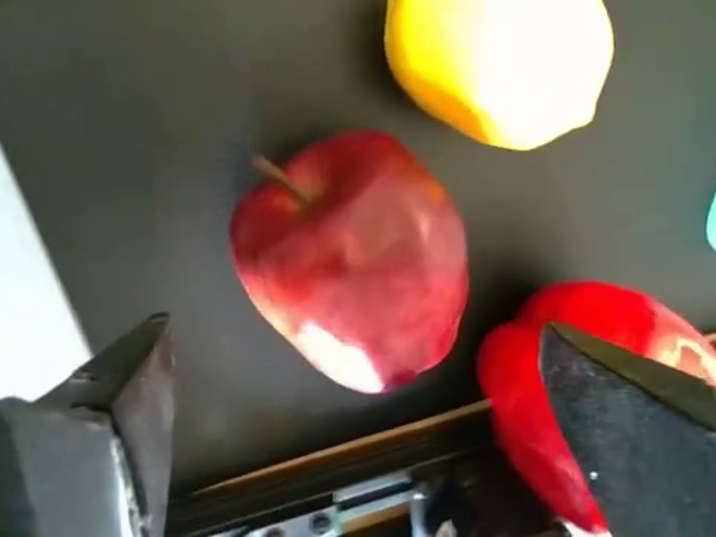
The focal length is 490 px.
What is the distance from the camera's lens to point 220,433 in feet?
0.619

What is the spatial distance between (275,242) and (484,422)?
0.133 m

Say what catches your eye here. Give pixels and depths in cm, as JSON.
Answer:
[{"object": "yellow lemon", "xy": [501, 67], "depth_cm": 12.6}, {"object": "dark red apple", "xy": [352, 257], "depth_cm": 12.3}, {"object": "red pepper", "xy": [519, 382], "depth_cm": 17.4}]

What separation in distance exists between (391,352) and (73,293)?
0.106m

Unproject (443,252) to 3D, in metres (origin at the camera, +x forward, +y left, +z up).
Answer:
(0.130, -0.023, 0.004)

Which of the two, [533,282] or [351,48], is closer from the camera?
[351,48]

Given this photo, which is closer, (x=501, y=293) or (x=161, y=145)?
(x=161, y=145)

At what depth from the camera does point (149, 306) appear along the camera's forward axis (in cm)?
16.4

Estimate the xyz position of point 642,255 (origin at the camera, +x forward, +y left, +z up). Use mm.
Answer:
(215, -124, 6)

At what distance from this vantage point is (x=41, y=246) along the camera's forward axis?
0.148 m

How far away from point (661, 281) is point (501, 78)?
149mm

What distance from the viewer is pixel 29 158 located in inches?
5.47

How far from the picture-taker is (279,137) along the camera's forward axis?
15.7 cm

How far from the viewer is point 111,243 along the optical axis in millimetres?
153

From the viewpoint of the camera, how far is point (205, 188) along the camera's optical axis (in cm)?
15.6

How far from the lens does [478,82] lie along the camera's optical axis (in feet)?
0.422

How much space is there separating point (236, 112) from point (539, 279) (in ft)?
0.447

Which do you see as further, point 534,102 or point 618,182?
point 618,182
